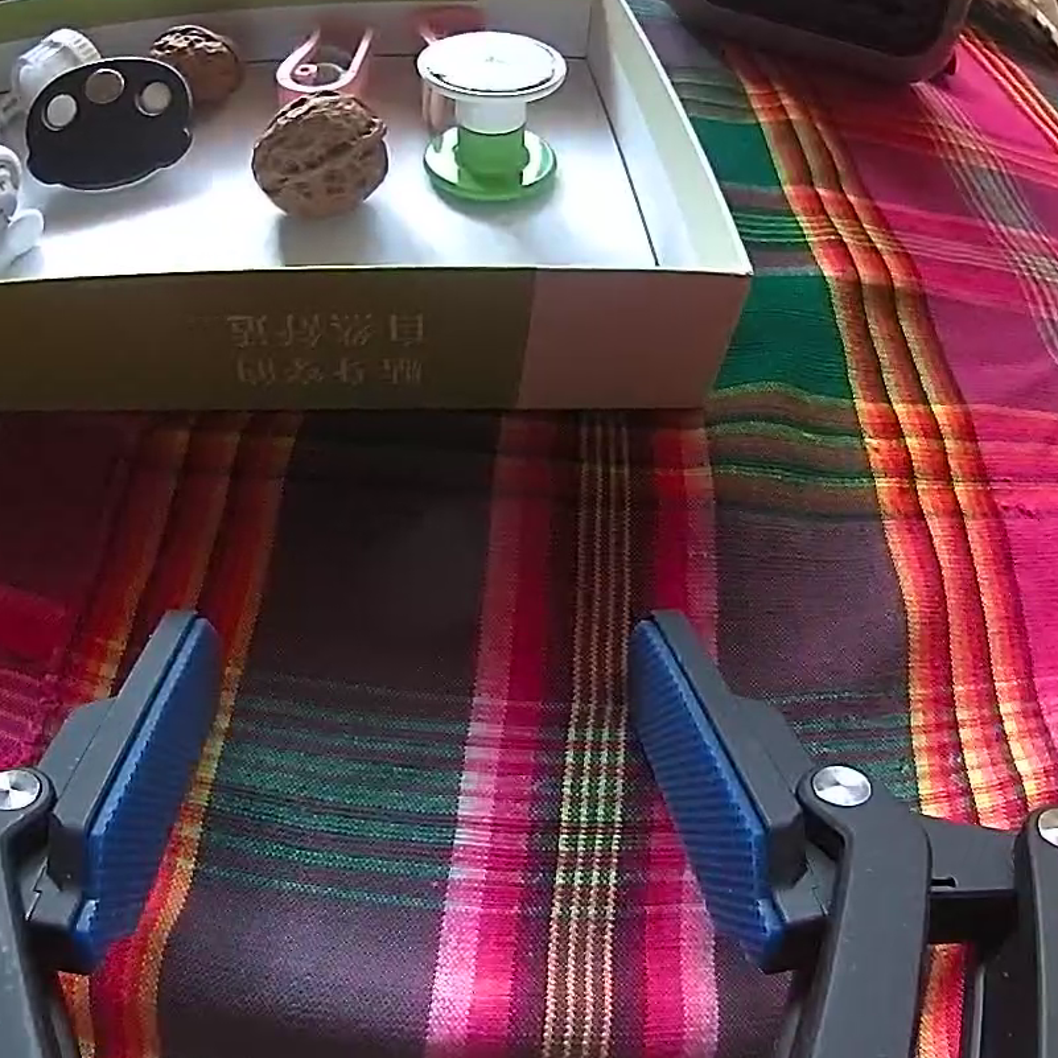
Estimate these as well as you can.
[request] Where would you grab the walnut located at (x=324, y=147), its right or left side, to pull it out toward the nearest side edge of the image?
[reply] left
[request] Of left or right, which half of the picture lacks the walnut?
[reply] right
